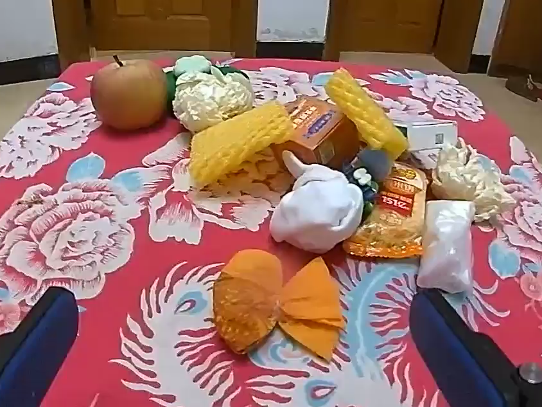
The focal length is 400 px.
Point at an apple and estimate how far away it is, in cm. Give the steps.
Position in the image: (128, 92)
Endpoints: (128, 61), (128, 130)
Span in the image = 130 - 61 = 69 px
True span ≈ 6.0 cm
Distance from the camera = focal length × true span / span in the image = 400 × 6.0 / 69 = 34.8 cm
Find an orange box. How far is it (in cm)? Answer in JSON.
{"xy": [324, 135], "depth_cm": 25.7}
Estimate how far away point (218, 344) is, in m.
0.19
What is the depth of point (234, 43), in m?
1.93
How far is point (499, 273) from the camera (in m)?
0.22
